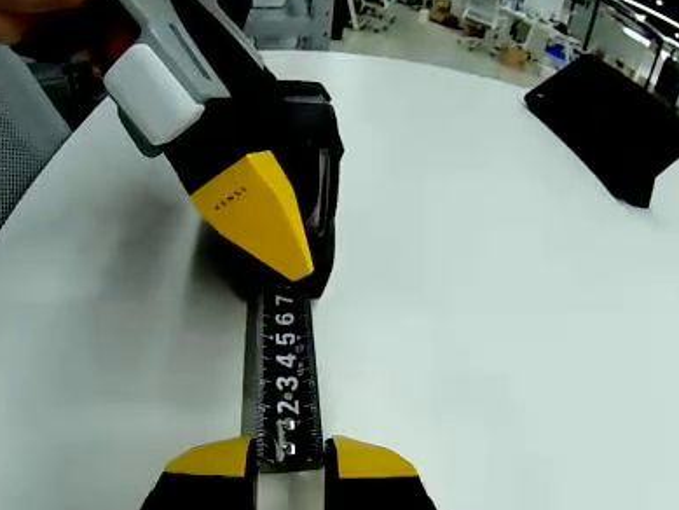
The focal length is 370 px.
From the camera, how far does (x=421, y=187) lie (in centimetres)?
26.4

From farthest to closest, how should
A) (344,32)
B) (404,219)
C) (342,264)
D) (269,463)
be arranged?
(344,32)
(404,219)
(342,264)
(269,463)

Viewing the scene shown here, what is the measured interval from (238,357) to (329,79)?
34.7 centimetres

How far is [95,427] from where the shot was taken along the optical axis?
11.9cm

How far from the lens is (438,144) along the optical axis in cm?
31.5

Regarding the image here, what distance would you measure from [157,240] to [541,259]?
0.252 metres

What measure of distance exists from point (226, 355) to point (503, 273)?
0.169m

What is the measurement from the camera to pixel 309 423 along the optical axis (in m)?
0.119

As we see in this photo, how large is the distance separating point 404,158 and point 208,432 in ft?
0.792

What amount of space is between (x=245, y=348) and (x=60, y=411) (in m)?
0.094

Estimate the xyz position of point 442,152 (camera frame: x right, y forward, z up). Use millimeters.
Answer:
(91, 305, 88)

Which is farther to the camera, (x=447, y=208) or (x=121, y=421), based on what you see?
(x=447, y=208)

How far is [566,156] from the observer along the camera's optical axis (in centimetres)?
36.6

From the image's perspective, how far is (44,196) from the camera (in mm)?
211

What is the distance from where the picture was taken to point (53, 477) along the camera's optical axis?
97mm

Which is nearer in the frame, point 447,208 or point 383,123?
point 447,208

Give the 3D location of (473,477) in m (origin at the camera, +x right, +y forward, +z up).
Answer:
(0.061, 0.132, -0.095)

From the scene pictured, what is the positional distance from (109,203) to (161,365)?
0.445ft

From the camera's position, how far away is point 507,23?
331.5 cm

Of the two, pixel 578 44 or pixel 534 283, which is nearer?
pixel 534 283

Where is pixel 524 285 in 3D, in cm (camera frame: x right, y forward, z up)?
(11.8, 21.3, -1.9)

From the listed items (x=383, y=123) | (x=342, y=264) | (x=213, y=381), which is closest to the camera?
(x=213, y=381)

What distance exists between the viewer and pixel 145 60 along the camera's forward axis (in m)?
0.095
